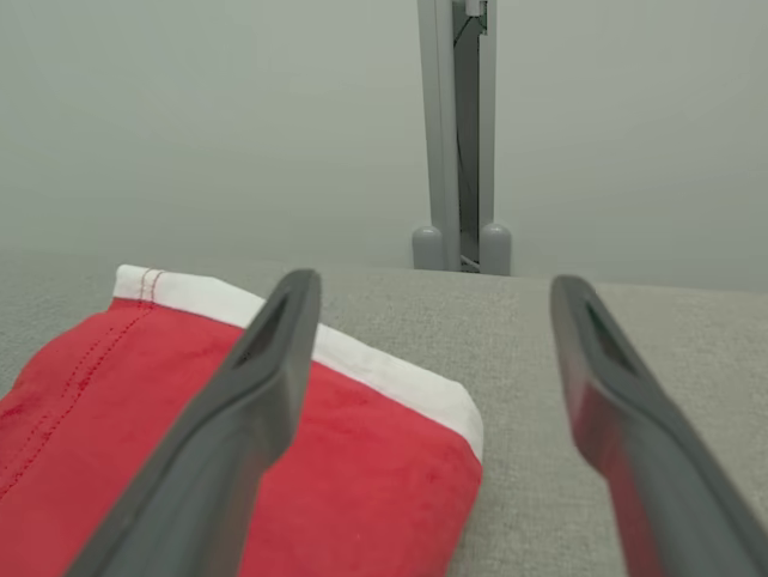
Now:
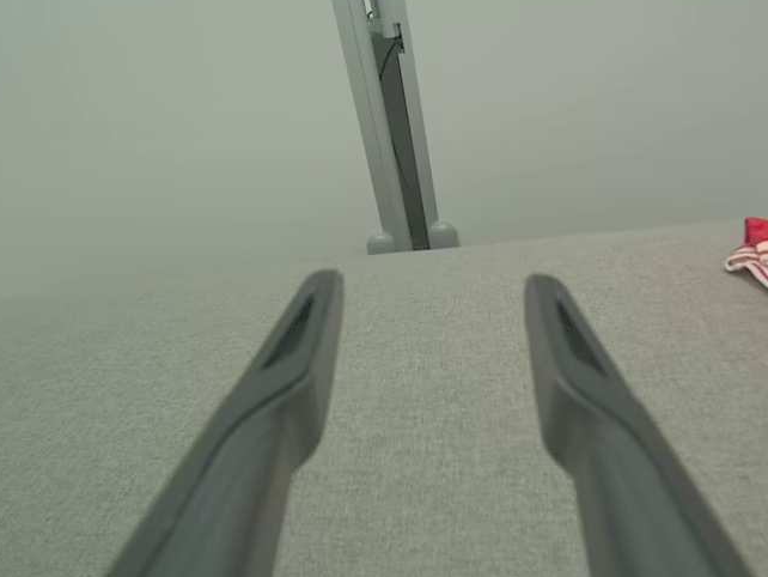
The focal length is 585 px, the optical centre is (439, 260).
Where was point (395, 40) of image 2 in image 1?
[477, 17]
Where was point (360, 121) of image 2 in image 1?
[425, 103]
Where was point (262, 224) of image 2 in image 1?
[304, 198]
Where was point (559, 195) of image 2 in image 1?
[630, 214]
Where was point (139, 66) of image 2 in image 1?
[195, 11]
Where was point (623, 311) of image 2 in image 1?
[732, 425]
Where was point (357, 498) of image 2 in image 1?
out of view
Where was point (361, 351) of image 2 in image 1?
hidden
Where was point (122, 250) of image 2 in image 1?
[156, 204]
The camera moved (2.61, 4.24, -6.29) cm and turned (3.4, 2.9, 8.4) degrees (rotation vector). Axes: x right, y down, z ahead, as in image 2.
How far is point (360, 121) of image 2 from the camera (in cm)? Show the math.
In image 1: (425, 103)
Lens distortion: small
Without the rotation = (425, 103) rotated by (-3.4, -2.9, -8.4) degrees = (376, 145)
Parallax in y = 145 - 121 = 24 px
Pixels from centre = 145 - 260 = -115 px
Depth = (focal length * move down - pixels from centre * move ahead) / parallax = (585 * 4.24 - (-115) * (-6.29)) / 24 = (2480.4 - 723.35) / 24 = 1757.05 / 24 = 73.2 cm
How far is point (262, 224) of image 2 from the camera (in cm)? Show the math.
In image 1: (304, 198)
Lens distortion: small
Without the rotation = (304, 198) rotated by (-3.4, -2.9, -8.4) degrees = (268, 255)
Parallax in y = 255 - 224 = 31 px
Pixels from centre = 255 - 260 = -5 px
Depth = (focal length * move down - pixels from centre * move ahead) / parallax = (585 * 4.24 - (-5) * (-6.29)) / 31 = (2480.4 - 31.45) / 31 = 2448.95 / 31 = 79.0 cm
